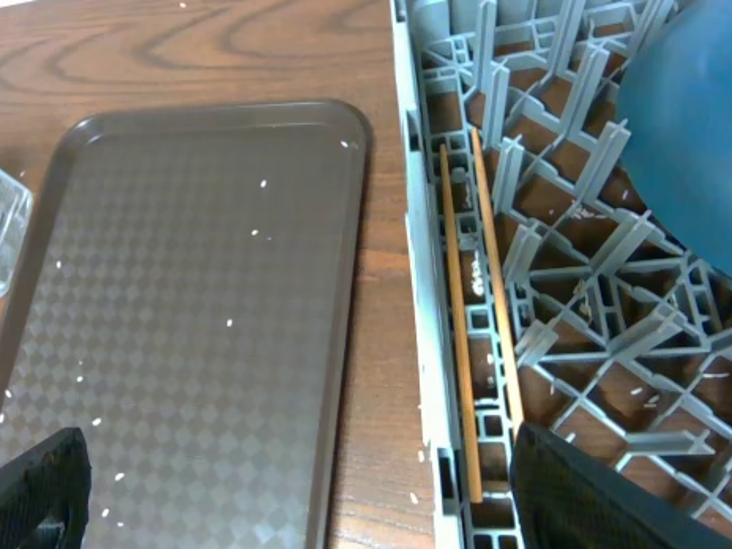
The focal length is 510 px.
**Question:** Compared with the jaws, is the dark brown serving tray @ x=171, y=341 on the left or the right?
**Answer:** left

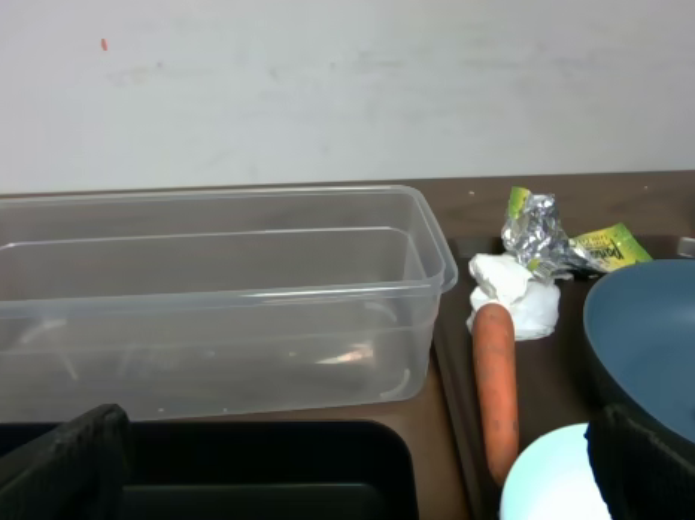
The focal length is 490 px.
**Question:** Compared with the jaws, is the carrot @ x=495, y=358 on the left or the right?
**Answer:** right

